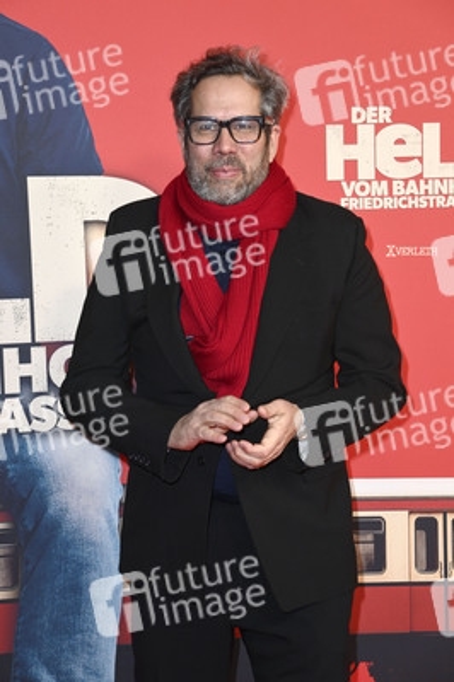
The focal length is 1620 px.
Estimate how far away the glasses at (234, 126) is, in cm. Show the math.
Opposite edges: (185, 128), (271, 126)
Actual span ≈ 15.6 cm
Apparent span = √((271 − 185)² + (128 − 126)²) = 86 px
Distance from the camera = focal length × actual span / apparent span = 1620 × 15.6 / 86 = 293.9 cm
